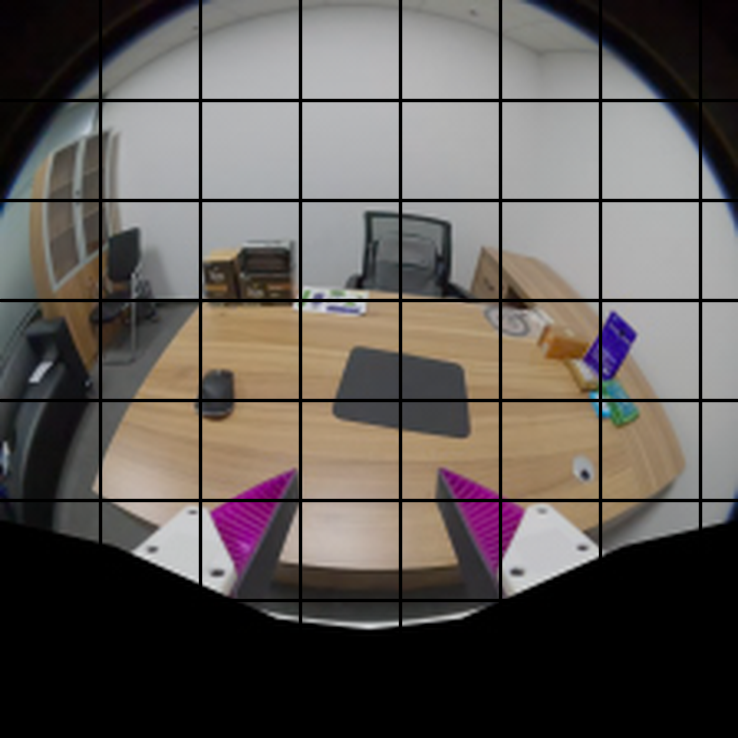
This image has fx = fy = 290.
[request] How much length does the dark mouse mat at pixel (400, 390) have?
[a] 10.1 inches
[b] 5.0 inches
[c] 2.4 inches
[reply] [a] 10.1 inches
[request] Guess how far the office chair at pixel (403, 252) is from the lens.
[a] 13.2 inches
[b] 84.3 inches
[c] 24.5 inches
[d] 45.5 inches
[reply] [d] 45.5 inches
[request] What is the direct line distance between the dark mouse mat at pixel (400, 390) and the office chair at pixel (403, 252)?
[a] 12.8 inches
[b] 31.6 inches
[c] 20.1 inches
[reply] [b] 31.6 inches
